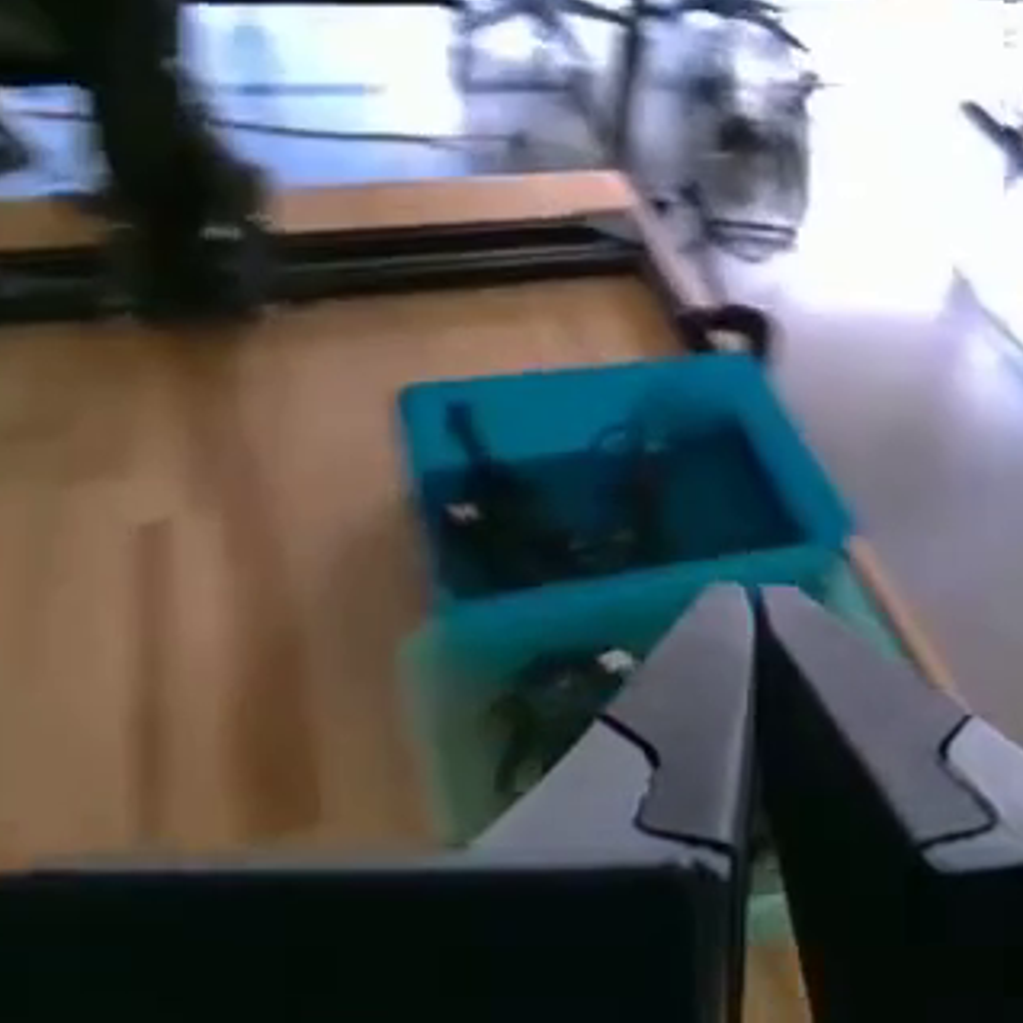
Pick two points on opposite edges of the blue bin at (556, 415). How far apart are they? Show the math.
Real size: about 25.7 cm
Edge pixels: (426, 528), (814, 460)
Size in pixels = sqrt((814 - 426)^2 + (528 - 460)^2) = 394 px
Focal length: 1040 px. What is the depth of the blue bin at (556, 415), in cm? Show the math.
Distance from the camera = focal length * real size / size in pixels = 1040 * 25.7 / 394 = 67.8 cm
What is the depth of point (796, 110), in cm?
274.7
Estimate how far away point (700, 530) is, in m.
0.697
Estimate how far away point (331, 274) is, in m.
0.843
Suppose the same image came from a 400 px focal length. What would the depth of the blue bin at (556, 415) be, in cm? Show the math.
Distance from the camera = focal length * real size / size in pixels = 400 * 25.7 / 394 = 26.1 cm
